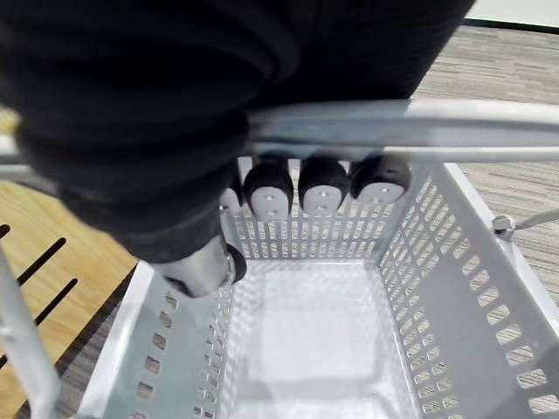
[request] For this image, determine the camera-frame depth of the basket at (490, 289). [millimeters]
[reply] Around 187mm.
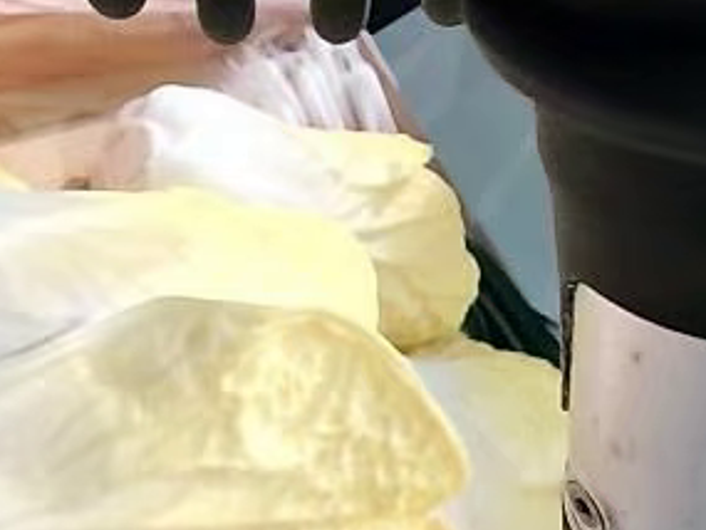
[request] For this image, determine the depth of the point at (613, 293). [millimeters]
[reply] Around 70mm.
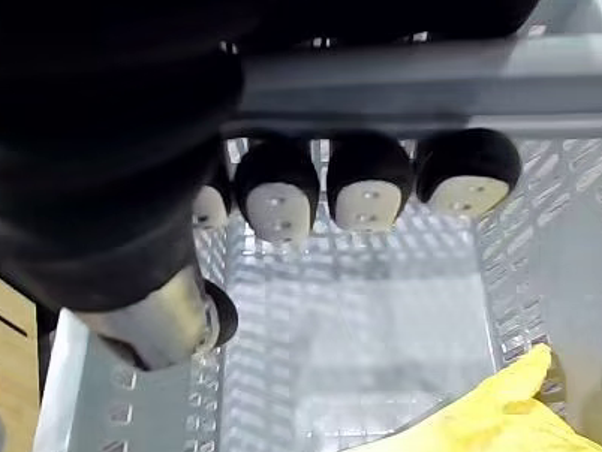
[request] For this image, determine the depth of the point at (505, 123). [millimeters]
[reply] Around 82mm.
